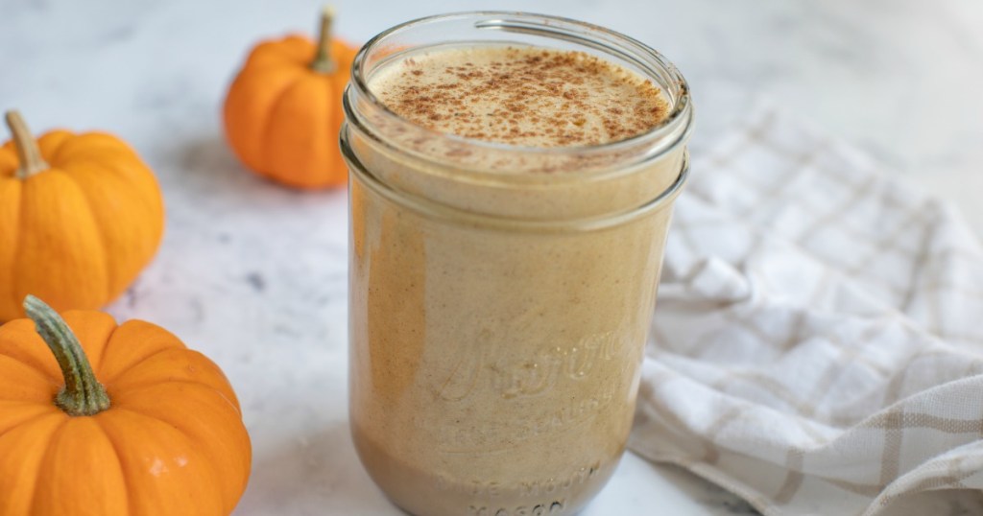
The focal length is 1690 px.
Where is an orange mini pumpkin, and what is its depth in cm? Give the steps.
Location: (291, 108)
Edge pixels: (281, 181), (326, 10)
Span in pixels = sqrt((326 - 281)^2 + (181 - 10)^2) = 177 px
Physical span: about 5.9 cm
Distance from the camera = focal length * physical span / span in pixels = 1690 * 5.9 / 177 = 56.3 cm
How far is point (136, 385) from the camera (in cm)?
40.5
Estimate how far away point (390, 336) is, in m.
0.400
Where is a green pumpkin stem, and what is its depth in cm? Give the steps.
Location: (69, 362)
Edge pixels: (34, 295), (93, 414)
Span in pixels = sqrt((93 - 34)^2 + (414 - 295)^2) = 133 px
Physical span: about 3.1 cm
Distance from the camera = focal length * physical span / span in pixels = 1690 * 3.1 / 133 = 39.4 cm
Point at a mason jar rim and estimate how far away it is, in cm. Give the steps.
Location: (555, 32)
Edge pixels: (357, 55), (690, 100)
Span in pixels = sqrt((690 - 357)^2 + (100 - 55)^2) = 336 px
Physical span: about 8.1 cm
Distance from the camera = focal length * physical span / span in pixels = 1690 * 8.1 / 336 = 40.7 cm
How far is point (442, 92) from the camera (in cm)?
40.4
